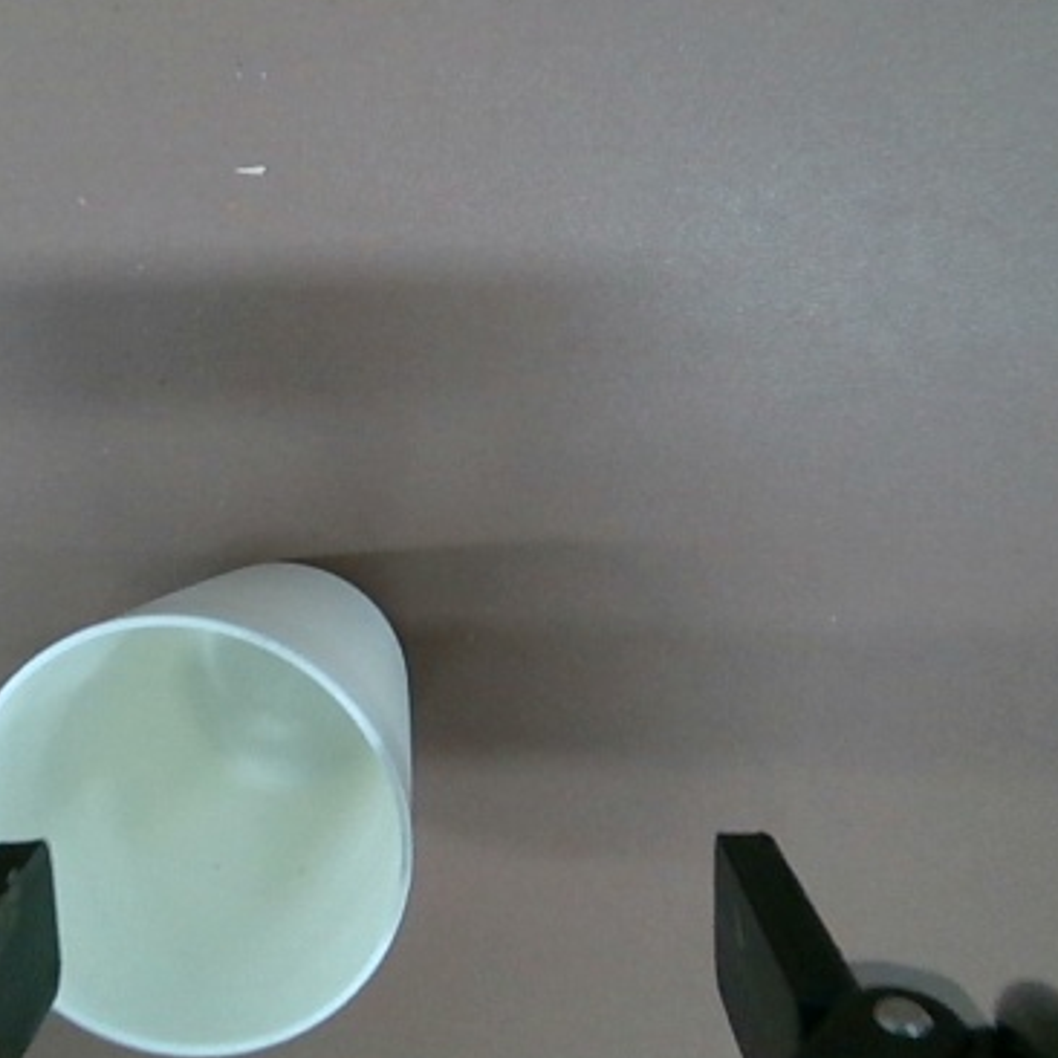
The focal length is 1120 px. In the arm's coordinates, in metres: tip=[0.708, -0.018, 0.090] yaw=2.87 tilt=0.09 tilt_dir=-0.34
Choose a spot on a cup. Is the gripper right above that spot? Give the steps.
Cup: at (203, 753)
Going straight down, the gripper lands at: (401, 796)
Gap right in the image ≈ -0.055 m
Gap up in the image ≈ -0.022 m (measured in the arm's xy plane; from this camera angle, the point appears above the landing spot)
Image right, in the arm's axes = (cos(yaw), sin(yaw)) = (cos(2.87), sin(2.87)) = (-0.963, 0.268)
Image up, in the arm's axes = (-sin(yaw), cos(yaw)) = (-0.268, -0.963)
Move = gap right × image right + gap up × image up = -0.055 × (-0.963, 0.268) + (-0.022) × (-0.268, -0.963) = (0.059, 0.006) m
Target = tip + move = (0.708, -0.018) + (0.059, 0.006) = (0.767, -0.012) m
Distance to move = √(0.059² + 0.006²) = 0.059 m
Lined up (within 0.02 m)? 0.059 ≥ 0.02, so no
